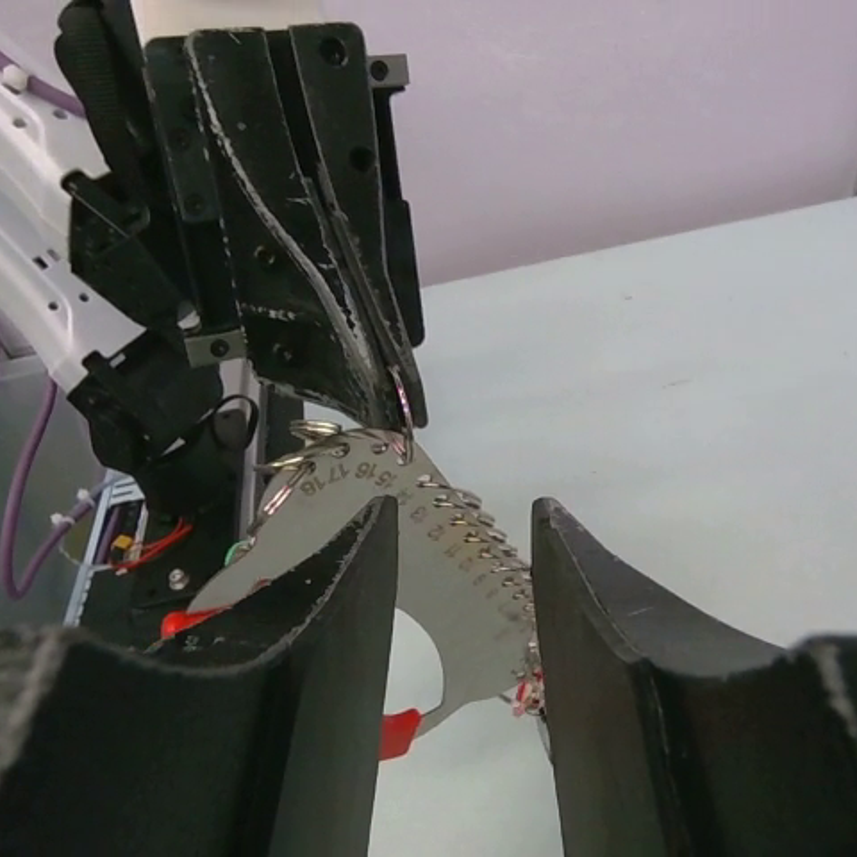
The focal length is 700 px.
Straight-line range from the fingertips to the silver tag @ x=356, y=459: 1.5 in.
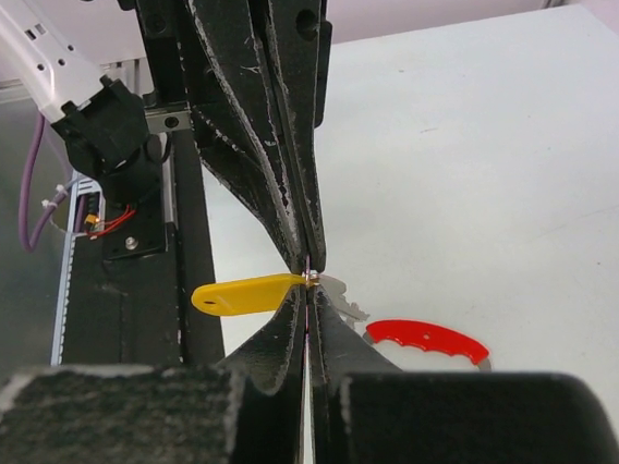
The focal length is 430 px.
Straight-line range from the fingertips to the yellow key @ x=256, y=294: 0.8 in.
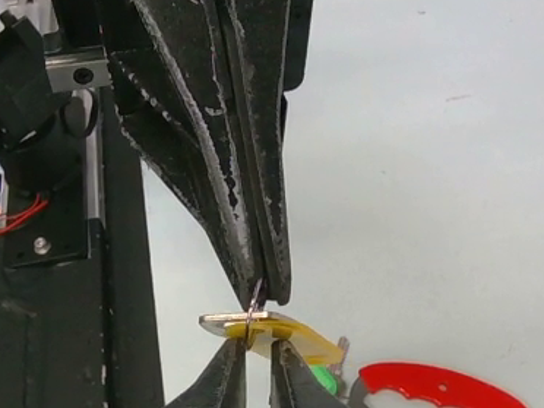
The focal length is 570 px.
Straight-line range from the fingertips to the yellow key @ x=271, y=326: 0.4 in.
